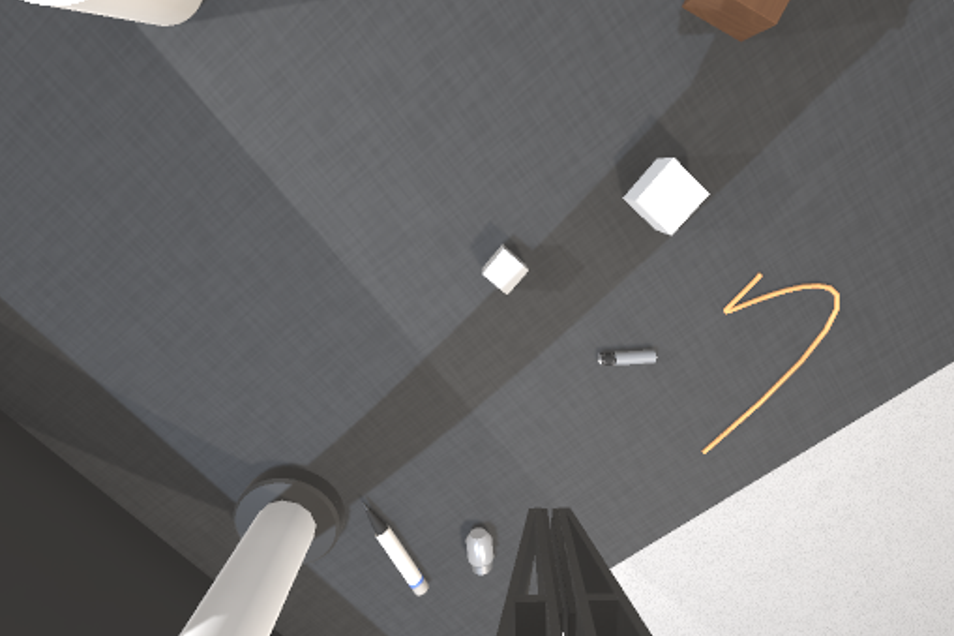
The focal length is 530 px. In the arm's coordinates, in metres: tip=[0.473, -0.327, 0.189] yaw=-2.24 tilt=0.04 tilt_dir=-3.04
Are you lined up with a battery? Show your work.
Battery: pixel (626, 357)
Spot straight below the gripper: (503, 282)
Gap right in the image: about 0.097 m
Gap up in the image: about -0.065 m
Image right, in the arm's axes = (cos(yaw), sin(yaw)) = (cos(-2.24), sin(-2.24)) = (-0.620, -0.784)
Image up, in the arm's axes = (-sin(yaw), cos(yaw)) = (0.784, -0.620)
Move = gap right * image right + gap up * image up = 0.097 * (-0.620, -0.784) + (-0.065) * (0.784, -0.620) = (-0.111, -0.036) m
New position = tip + move = (0.473, -0.327) + (-0.111, -0.036) = (0.362, -0.363) m
Length of the move = sqrt((-0.111)^2 + (-0.036)^2) = 0.117 m
Lined up (within 0.02 m)? 0.117 >= 0.02, so no
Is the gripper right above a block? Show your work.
Block: pixel (505, 269)
Spot straight below the gripper: (503, 282)
Gap right in the image: about 0.001 m
Gap up in the image: about 0.010 m
Image right, in the arm's axes = (cos(yaw), sin(yaw)) = (cos(-2.24), sin(-2.24)) = (-0.620, -0.784)
Image up, in the arm's axes = (-sin(yaw), cos(yaw)) = (0.784, -0.620)
Move = gap right * image right + gap up * image up = 0.001 * (-0.620, -0.784) + 0.010 * (0.784, -0.620) = (0.007, -0.007) m
New position = tip + move = (0.473, -0.327) + (0.007, -0.007) = (0.480, -0.334) m
Length of the move = sqrt(0.007^2 + (-0.007)^2) = 0.010 m
Lined up (within 0.02 m)? 0.010 < 0.02, so yes
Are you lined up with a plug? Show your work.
Plug: pixel (480, 550)
Spot straight below the gripper: (503, 282)
Gap right in the image: about -0.025 m
Gap up in the image: about -0.235 m
Image right, in the arm's axes = (cos(yaw), sin(yaw)) = (cos(-2.24), sin(-2.24)) = (-0.620, -0.784)
Image up, in the arm's axes = (-sin(yaw), cos(yaw)) = (0.784, -0.620)
Move = gap right * image right + gap up * image up = -0.025 * (-0.620, -0.784) + (-0.235) * (0.784, -0.620) = (-0.169, 0.165) m
New position = tip + move = (0.473, -0.327) + (-0.169, 0.165) = (0.304, -0.162) m
Length of the move = sqrt((-0.169)^2 + 0.165^2) = 0.236 m
Lined up (within 0.02 m)? 0.236 >= 0.02, so no
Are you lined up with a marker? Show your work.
Marker: pixel (398, 552)
Spot straight below the gripper: (503, 282)
Gap right in the image: about -0.099 m
Gap up in the image: about -0.243 m
Image right, in the arm's axes = (cos(yaw), sin(yaw)) = (cos(-2.24), sin(-2.24)) = (-0.620, -0.784)
Image up, in the arm's axes = (-sin(yaw), cos(yaw)) = (0.784, -0.620)
Move = gap right * image right + gap up * image up = -0.099 * (-0.620, -0.784) + (-0.243) * (0.784, -0.620) = (-0.129, 0.228) m
New position = tip + move = (0.473, -0.327) + (-0.129, 0.228) = (0.344, -0.099) m
Length of the move = sqrt((-0.129)^2 + 0.228^2) = 0.262 m
Lined up (within 0.02 m)? 0.262 >= 0.02, so no
